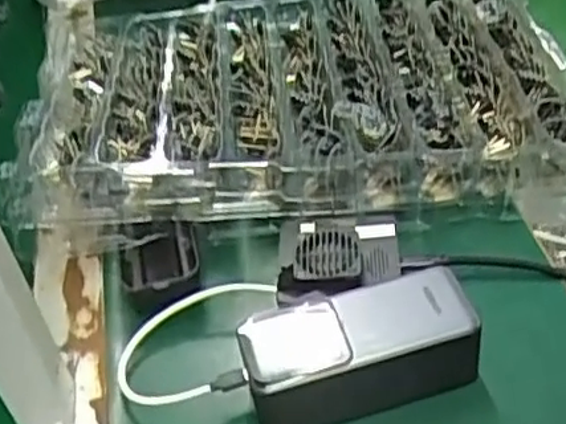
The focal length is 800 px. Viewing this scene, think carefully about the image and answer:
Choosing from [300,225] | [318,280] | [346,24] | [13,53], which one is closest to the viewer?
[318,280]

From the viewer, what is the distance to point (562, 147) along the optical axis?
542 millimetres

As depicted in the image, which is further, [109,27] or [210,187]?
[109,27]

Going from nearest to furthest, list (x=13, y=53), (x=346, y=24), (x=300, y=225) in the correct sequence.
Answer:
(x=300, y=225), (x=346, y=24), (x=13, y=53)

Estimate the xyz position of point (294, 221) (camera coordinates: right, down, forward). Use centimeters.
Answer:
(0.8, 0.7, 52.6)

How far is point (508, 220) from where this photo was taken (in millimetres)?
537

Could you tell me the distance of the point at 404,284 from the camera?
0.45 meters

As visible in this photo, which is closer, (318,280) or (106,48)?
(318,280)

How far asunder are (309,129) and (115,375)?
0.21 metres

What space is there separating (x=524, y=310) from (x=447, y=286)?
7.4 centimetres

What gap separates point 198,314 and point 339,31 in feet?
0.93

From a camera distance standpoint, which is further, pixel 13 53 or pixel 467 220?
pixel 13 53

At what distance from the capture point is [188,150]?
1.775 ft

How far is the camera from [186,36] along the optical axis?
67.1 cm

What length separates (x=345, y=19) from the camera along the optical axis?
0.67 m

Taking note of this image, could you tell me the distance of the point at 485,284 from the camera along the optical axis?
0.50m

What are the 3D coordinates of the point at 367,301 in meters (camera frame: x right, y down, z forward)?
(0.047, 0.050, 0.441)

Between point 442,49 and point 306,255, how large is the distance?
260mm

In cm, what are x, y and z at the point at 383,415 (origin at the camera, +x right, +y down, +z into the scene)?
(5.7, 11.4, 44.2)

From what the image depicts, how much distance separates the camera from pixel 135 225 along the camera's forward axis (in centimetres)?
52.0

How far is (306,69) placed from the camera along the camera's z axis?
619 mm

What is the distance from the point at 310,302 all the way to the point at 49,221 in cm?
18.4

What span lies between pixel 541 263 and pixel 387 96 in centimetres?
16.6
